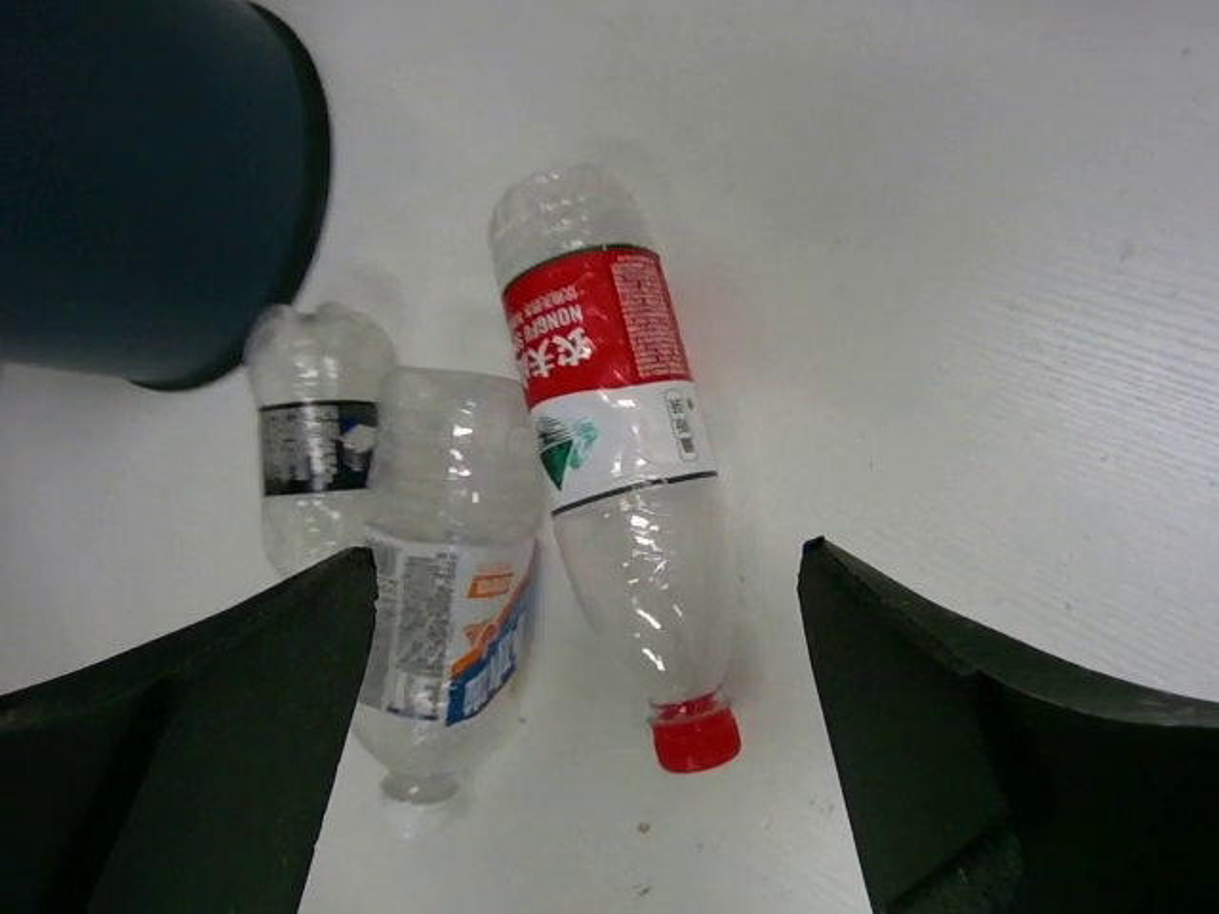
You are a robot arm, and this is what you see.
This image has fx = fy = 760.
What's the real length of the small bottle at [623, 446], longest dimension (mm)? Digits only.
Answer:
225
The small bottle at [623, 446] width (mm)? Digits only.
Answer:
60
